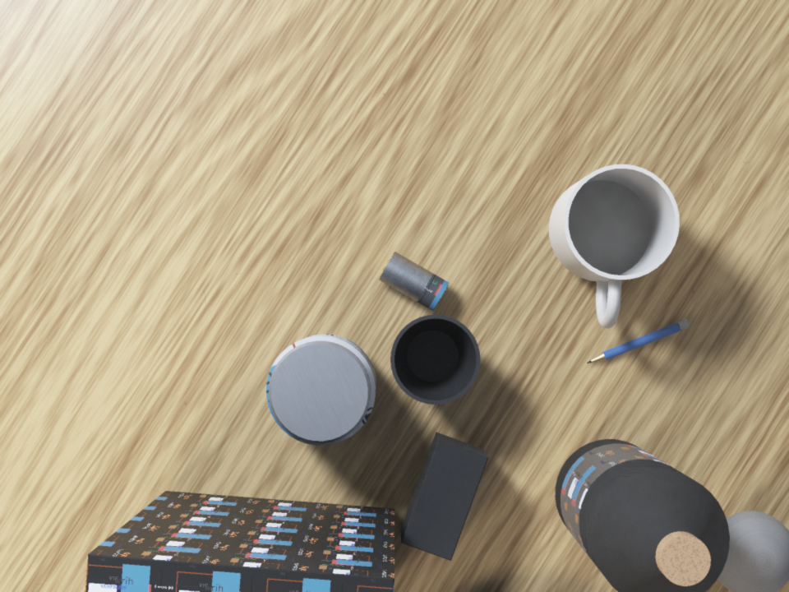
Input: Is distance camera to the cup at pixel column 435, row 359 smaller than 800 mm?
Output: no
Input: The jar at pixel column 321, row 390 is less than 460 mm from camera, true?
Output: no
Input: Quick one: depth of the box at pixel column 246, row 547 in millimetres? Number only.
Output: 959
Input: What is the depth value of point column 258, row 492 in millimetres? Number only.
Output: 1194
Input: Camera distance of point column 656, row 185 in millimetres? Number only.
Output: 1101
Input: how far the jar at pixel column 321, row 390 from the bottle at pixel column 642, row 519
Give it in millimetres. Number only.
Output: 275
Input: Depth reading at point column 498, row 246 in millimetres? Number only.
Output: 1195
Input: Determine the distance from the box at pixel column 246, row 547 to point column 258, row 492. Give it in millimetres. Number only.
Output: 236
